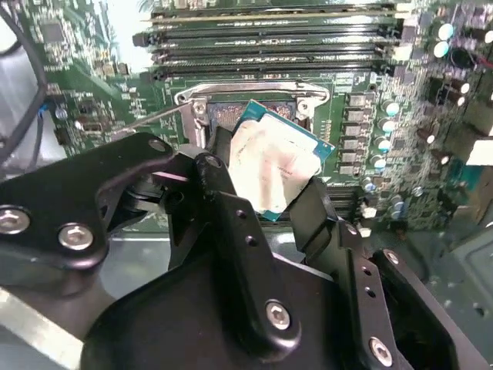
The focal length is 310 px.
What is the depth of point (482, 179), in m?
0.21
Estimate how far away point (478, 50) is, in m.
0.18
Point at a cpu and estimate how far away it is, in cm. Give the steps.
Position in the image: (277, 166)
Edges: (230, 141), (305, 185)
Span in the image = sqrt((305 - 230)^2 + (185 - 141)^2) = 87 px
Real span: about 4.4 cm
Depth = focal length * real span / span in the image = 310 * 4.4 / 87 = 15.7 cm
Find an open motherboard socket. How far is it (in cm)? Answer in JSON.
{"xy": [230, 113], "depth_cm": 20.6}
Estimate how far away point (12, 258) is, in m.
0.05
